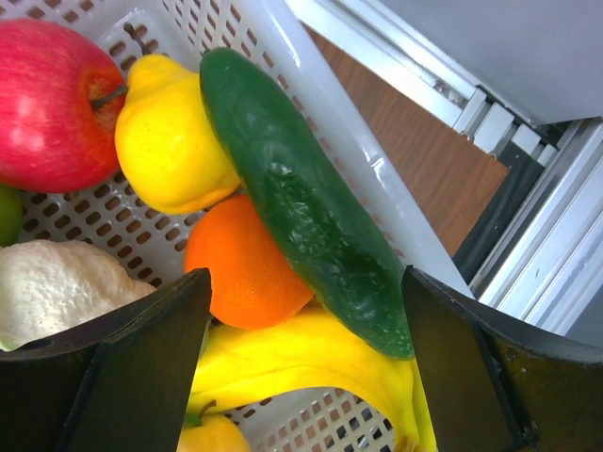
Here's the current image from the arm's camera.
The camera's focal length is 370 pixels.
Which way does the lemon slide in the picture if it's pulled away from the red apple, left or right?
A: left B: right
-> B: right
To drag a cursor across this photo from the dark green cucumber to the red apple, which way would you move the mouse, right or left?
A: left B: right
-> A: left
If y grows downward from the top of the photo, does the red apple have a smaller y than the banana?
A: yes B: no
-> A: yes
Which has fewer pixel columns between it and the image's right edge: the dark green cucumber or the lemon?
A: the lemon B: the dark green cucumber
-> B: the dark green cucumber
Is the sign of range_to(the banana) minus range_to(the dark green cucumber) negative or positive?
A: negative B: positive
-> B: positive
Treating the picture as a map oriented with south at the top, which is further south: the dark green cucumber or the red apple?
A: the red apple B: the dark green cucumber
-> A: the red apple
